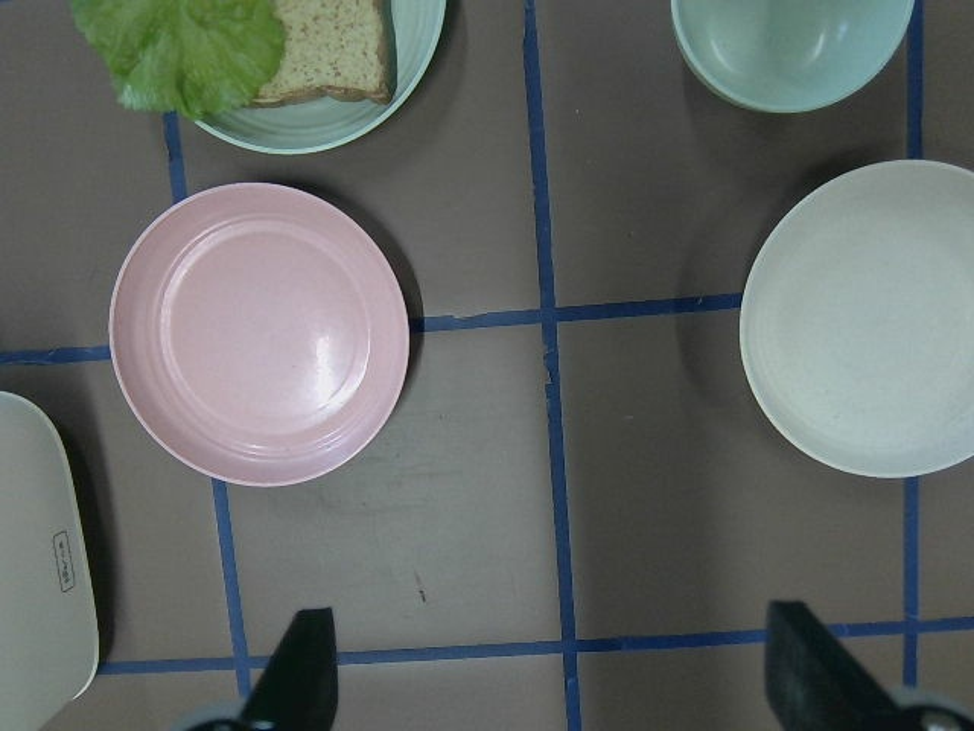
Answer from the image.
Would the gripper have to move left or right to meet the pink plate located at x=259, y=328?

left

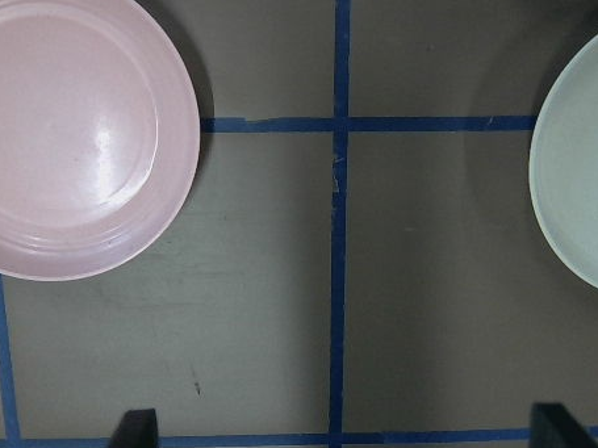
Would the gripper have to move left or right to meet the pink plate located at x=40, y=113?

left

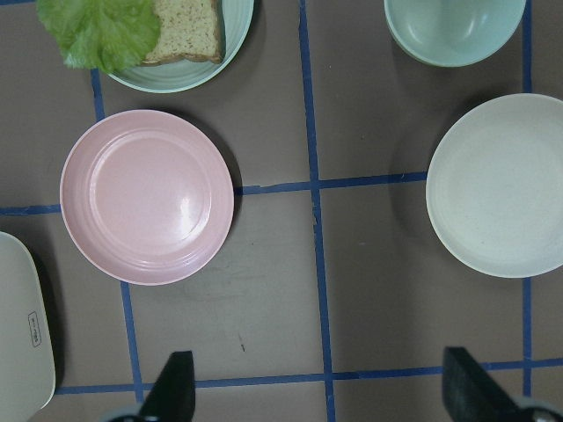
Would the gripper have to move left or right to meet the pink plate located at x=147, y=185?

left

